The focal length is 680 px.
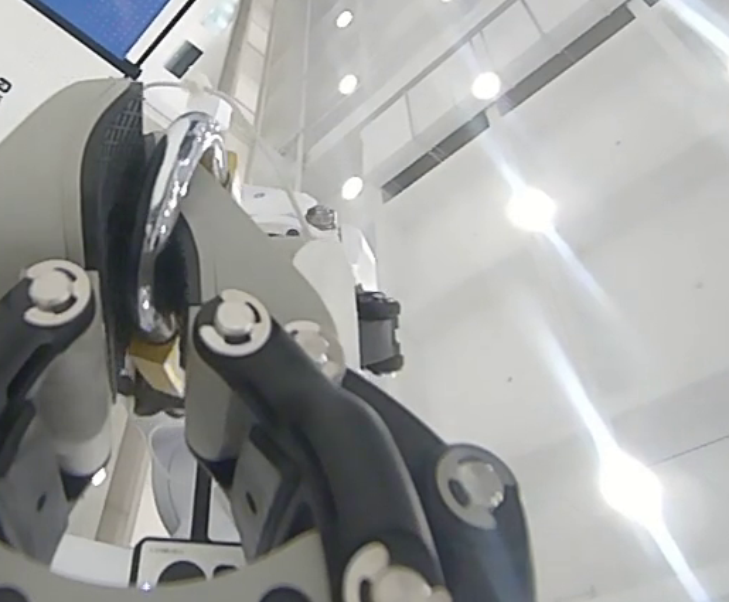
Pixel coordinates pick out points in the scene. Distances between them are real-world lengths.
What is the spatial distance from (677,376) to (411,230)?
383.5cm

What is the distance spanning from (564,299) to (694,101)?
2.913m

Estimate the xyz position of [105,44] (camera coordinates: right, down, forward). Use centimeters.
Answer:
(-135.9, -137.0, 334.6)

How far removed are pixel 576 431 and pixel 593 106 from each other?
13.838 ft

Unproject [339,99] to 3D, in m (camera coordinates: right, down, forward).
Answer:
(-0.338, -3.374, 11.518)

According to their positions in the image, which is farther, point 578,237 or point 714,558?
point 578,237

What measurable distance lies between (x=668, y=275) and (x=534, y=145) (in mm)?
2426

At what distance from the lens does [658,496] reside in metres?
8.984

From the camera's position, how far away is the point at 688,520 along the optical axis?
874.6cm

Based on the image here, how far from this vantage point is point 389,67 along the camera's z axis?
36.753 feet

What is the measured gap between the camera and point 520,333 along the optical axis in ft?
33.204

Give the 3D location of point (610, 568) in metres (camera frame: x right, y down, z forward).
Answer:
(2.643, 2.921, 9.160)

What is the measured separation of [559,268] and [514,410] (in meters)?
1.937

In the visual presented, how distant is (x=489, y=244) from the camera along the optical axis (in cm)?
1047.3

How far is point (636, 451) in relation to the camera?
923.6 centimetres

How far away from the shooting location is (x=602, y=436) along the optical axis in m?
9.475

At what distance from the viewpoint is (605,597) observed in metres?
9.155

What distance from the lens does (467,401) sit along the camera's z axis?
10310 millimetres

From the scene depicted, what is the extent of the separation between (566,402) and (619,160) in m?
3.151
